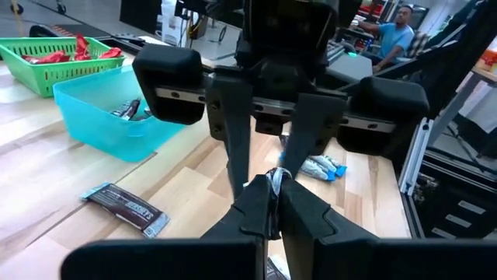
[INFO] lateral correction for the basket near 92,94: Left.
